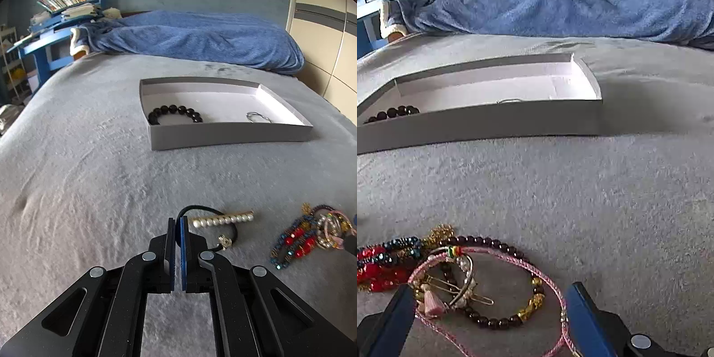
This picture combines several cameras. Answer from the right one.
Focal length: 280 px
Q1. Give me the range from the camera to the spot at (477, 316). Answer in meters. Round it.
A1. Depth: 0.12 meters.

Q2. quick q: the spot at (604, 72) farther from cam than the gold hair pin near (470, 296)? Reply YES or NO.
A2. YES

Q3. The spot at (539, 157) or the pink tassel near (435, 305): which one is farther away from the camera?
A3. The spot at (539, 157), it's more distant.

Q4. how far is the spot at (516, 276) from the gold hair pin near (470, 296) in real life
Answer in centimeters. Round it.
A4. roughly 3 centimeters

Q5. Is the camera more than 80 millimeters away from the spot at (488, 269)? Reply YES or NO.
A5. YES

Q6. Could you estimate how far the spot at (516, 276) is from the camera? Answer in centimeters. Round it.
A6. Depth: 15 centimeters.

